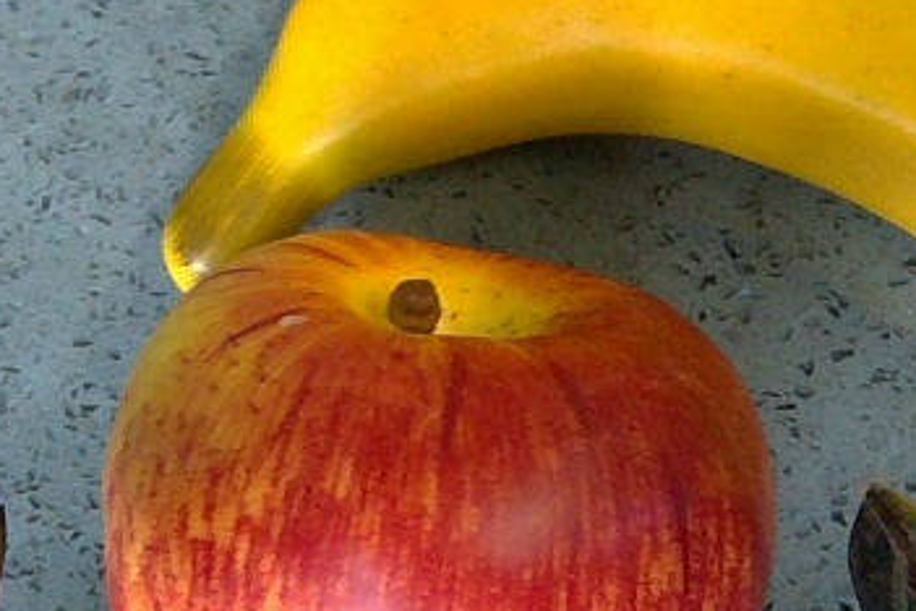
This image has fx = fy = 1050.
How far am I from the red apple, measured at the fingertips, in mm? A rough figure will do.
11 mm
